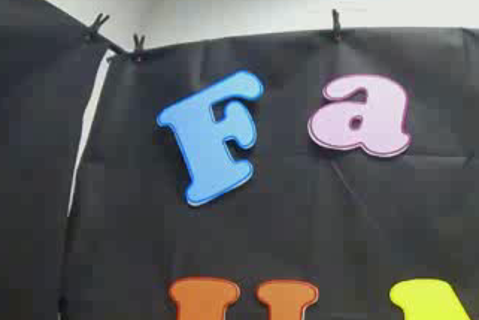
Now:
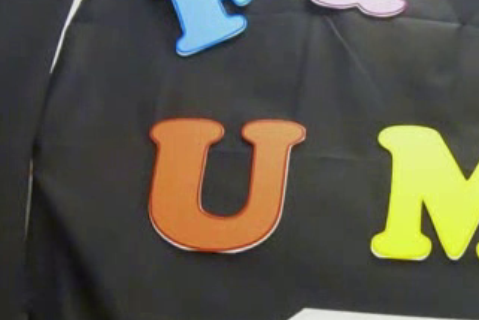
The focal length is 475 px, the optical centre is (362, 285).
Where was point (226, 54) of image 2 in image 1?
[234, 205]
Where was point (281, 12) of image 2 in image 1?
[285, 156]
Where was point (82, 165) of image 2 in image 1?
[106, 318]
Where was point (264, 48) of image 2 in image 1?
[272, 198]
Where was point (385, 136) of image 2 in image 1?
[397, 293]
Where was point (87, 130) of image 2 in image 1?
[106, 282]
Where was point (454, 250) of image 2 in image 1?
out of view
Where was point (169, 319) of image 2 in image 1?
out of view
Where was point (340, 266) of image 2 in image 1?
out of view
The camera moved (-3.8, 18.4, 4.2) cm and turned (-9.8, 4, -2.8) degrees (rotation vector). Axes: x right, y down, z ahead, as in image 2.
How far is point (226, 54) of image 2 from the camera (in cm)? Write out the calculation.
Match in image 1: (234, 205)
Lens distortion: too large to triangulate
Depth ≈ 87.9 cm
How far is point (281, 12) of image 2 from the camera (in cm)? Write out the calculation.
Match in image 1: (285, 156)
Lens distortion: too large to triangulate
Depth ≈ 87.8 cm
